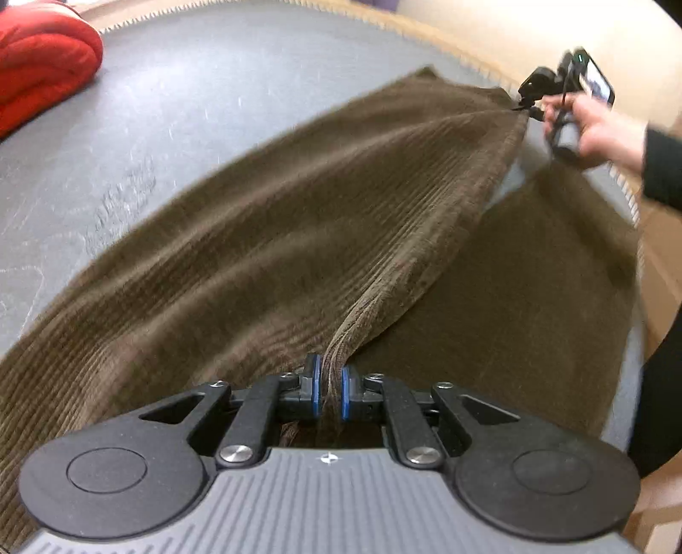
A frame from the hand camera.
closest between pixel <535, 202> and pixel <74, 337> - Pixel <74, 337>.
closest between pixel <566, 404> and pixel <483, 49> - Pixel <566, 404>.
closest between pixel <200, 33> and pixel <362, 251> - Pixel <362, 251>.
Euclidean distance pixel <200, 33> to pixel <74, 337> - 77cm.
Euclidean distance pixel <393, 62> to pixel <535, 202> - 44cm.
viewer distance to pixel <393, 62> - 55cm.
